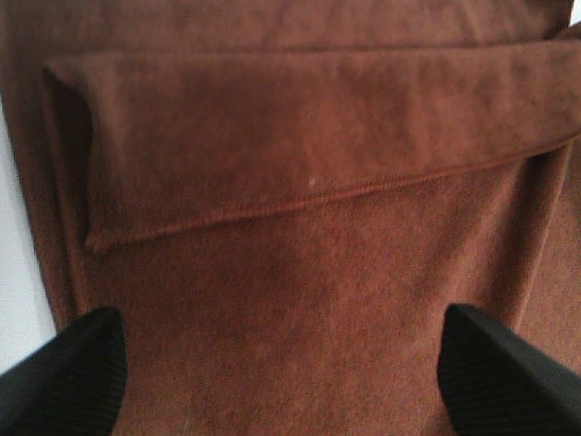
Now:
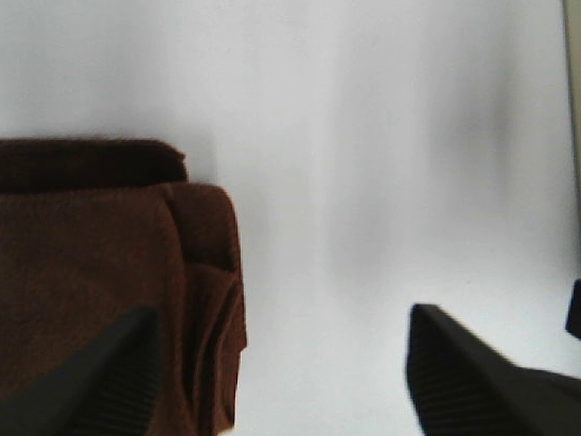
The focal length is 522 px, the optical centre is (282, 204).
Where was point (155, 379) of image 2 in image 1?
on the gripper
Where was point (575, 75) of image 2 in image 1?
out of view
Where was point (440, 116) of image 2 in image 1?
out of view
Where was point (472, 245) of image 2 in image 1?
out of view
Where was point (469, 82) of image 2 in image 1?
out of view
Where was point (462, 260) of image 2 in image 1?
out of view
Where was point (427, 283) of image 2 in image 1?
out of view
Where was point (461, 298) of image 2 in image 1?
out of view
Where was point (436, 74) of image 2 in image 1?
out of view
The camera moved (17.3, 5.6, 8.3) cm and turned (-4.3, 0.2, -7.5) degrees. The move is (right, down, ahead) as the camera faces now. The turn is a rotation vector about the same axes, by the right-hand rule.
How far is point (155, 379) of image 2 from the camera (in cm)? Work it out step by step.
In image 1: it moves with the camera, so can't triangulate
Depth by eye ≈ 11.7 cm
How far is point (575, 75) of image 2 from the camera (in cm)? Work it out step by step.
In image 1: out of view, so can't triangulate
Depth by eye ≈ 36.6 cm
